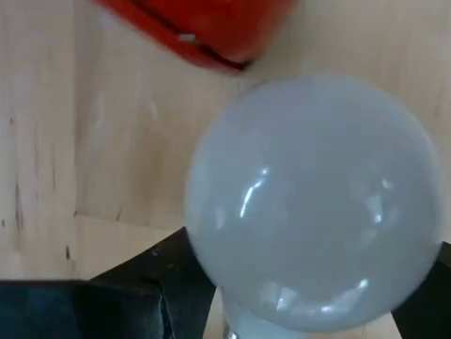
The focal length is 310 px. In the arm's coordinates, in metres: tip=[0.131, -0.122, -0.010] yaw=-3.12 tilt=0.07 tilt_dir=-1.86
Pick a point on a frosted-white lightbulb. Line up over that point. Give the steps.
Frosted-white lightbulb: pixel (317, 201)
Going straight down, the gripper lands at: (286, 225)
Error right in the image ~ 0.002 m
Error up in the image ~ 0.023 m
Image right, in the arm's axes = (cos(yaw), sin(yaw)) = (cos(-3.12), sin(-3.12)) = (-1.000, -0.022)
Image up, in the arm's axes = (-sin(yaw), cos(yaw)) = (0.022, -1.000)
Move = error right * image right + error up * image up = 0.002 * (-1.000, -0.022) + 0.023 * (0.022, -1.000) = (-0.001, -0.023) m
Goal = tip + move = (0.131, -0.122) + (-0.001, -0.023) = (0.130, -0.145) m
Length of the move = sqrt((-0.001)**2 + (-0.023)**2) = 0.023 m
Lined up to begin with (within 0.02 m)? 0.023 >= 0.02, so no
